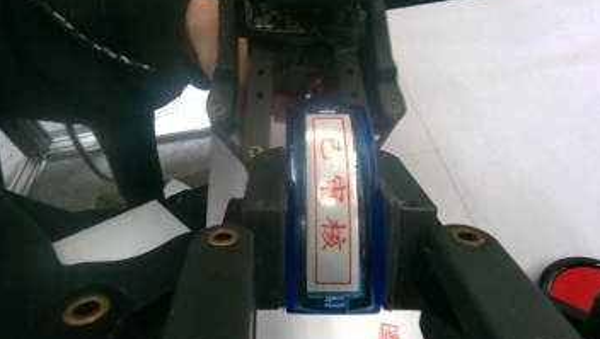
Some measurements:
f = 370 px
Query: Looking at this photo, what's the depth of the spot at pixel (484,120)?
Options: 57.2 centimeters | 20.1 centimeters | 33.9 centimeters | 11.9 centimeters
Result: 33.9 centimeters
Query: Looking at this photo, what's the depth of the spot at pixel (128,179)?
Options: 24.8 centimeters | 48.1 centimeters
Result: 48.1 centimeters
Query: Looking at this photo, what's the depth of the spot at pixel (529,82)?
Options: 36.3 centimeters | 16.6 centimeters | 7.5 centimeters
Result: 36.3 centimeters
Query: Looking at this photo, what's the depth of the spot at pixel (483,215)?
Options: 54.5 centimeters | 27.8 centimeters
Result: 27.8 centimeters
Query: Looking at this photo, what's the depth of the spot at pixel (57,50)?
Options: 59.6 centimeters | 12.7 centimeters | 27.5 centimeters | 5.9 centimeters
Result: 27.5 centimeters
Query: Looking at this photo, what's the depth of the spot at pixel (415,270)?
Options: 33.9 centimeters | 7.8 centimeters | 16.3 centimeters | 3.7 centimeters
Result: 7.8 centimeters
Query: Estimate how far the spot at pixel (128,179) lies from the spot at pixel (484,120) in the physical scene.
Options: 29.6 centimeters | 42.3 centimeters
Result: 42.3 centimeters
